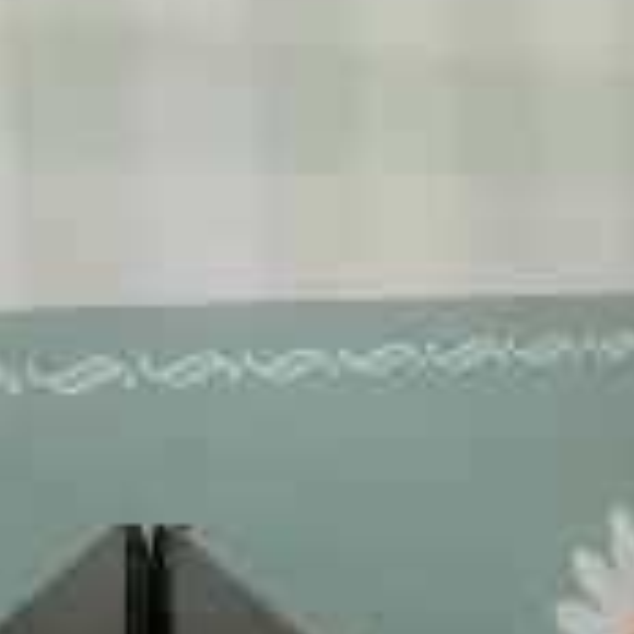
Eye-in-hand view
Input: Estimate the distance from the camera to the spot at 161,368. Use mm. Digits only.
Output: 366
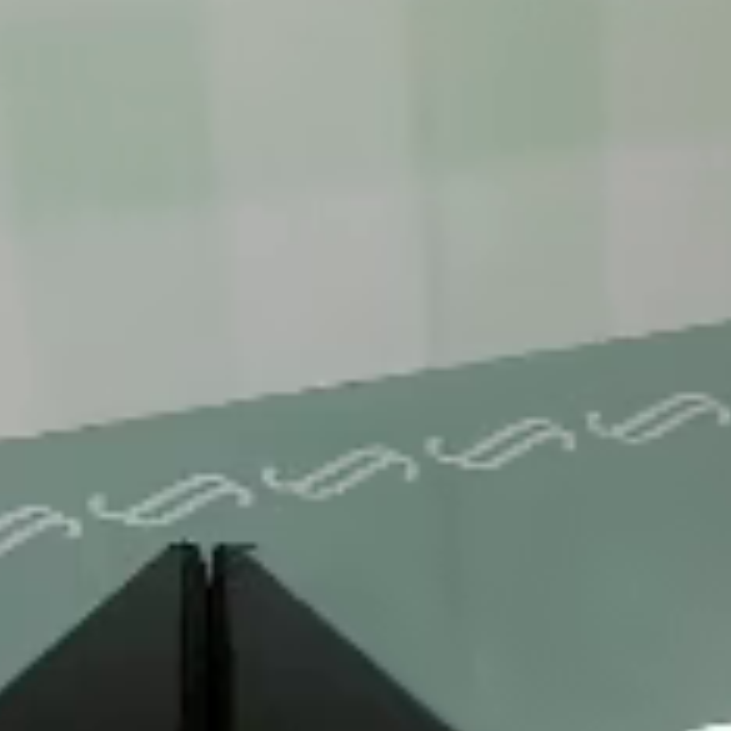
Input: Estimate the distance from the camera to the spot at 684,627. Use mm. Digits only.
Output: 337
